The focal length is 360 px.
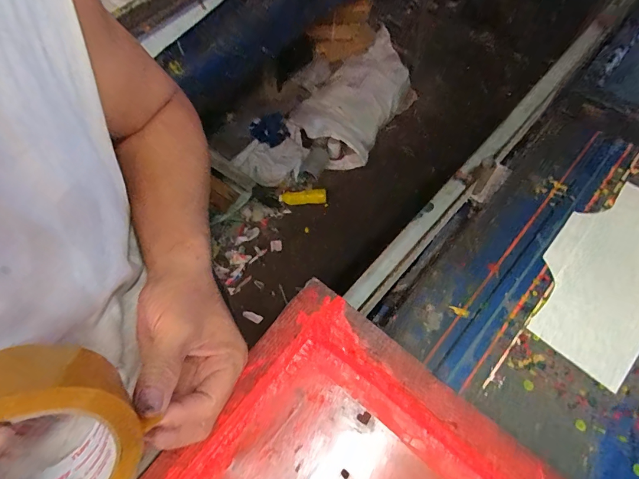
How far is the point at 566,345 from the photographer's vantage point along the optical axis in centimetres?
40.6

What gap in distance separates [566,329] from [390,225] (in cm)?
124.7

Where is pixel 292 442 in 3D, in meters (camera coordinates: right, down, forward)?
(-0.026, 0.194, 0.342)

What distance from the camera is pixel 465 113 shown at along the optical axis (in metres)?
1.682

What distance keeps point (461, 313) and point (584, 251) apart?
0.187 meters

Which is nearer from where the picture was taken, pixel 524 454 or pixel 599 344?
pixel 524 454

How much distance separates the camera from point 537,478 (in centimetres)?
29.0

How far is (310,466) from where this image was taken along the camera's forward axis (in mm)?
332

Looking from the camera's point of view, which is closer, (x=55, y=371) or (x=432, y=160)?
(x=55, y=371)

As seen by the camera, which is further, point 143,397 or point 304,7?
point 304,7

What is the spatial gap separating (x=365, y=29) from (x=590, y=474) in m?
1.771

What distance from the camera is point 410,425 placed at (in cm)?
34.4

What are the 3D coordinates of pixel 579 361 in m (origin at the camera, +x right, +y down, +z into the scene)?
(0.288, 0.136, 0.398)

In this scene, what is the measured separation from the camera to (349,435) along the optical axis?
34.2 centimetres

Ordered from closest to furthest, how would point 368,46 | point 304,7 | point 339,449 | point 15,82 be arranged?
point 15,82
point 339,449
point 304,7
point 368,46

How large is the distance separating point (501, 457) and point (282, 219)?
133.0 centimetres

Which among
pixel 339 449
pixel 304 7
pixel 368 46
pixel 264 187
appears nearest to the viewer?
pixel 339 449

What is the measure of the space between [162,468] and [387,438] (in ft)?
0.662

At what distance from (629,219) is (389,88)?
1.390 meters

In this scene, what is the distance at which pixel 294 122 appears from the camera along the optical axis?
161.9cm

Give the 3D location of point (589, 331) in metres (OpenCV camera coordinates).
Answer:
(0.309, 0.105, 0.410)

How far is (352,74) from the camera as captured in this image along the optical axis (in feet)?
5.462

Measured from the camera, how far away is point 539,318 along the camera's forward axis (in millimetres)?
425
